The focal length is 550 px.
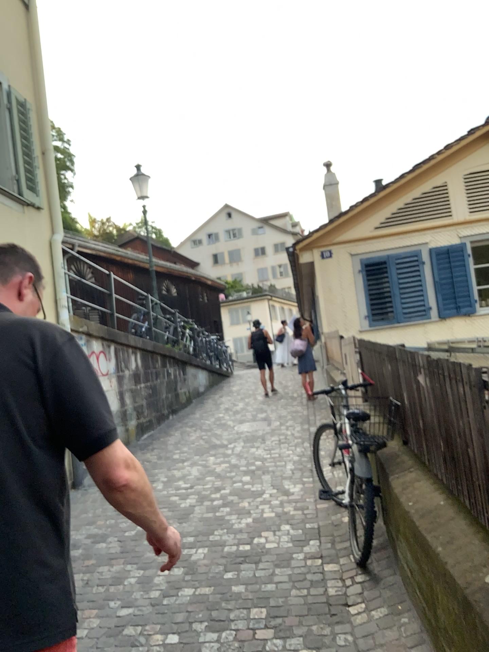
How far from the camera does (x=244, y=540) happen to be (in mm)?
3906

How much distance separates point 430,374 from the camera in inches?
93.0

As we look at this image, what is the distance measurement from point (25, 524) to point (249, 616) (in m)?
2.22

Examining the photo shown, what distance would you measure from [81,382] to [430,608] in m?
1.95

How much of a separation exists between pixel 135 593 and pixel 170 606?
32 centimetres

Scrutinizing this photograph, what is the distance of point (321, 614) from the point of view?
2.82 metres

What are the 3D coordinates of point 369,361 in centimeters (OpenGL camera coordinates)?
(94, -28, -415)

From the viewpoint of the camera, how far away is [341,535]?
3.77 meters

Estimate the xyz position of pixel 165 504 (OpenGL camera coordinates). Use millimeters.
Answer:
(-704, -1587, -4836)

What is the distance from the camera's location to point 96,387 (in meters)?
1.12

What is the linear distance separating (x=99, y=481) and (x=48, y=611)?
251 mm

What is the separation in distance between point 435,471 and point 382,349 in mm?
1397

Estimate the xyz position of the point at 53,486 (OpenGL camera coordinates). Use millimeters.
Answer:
(-383, -323, -1094)

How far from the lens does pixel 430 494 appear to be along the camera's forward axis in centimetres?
258

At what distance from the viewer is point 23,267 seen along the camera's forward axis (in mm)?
1333

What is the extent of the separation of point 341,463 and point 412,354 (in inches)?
75.3

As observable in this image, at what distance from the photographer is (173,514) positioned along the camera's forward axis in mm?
4586

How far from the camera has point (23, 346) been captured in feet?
3.56
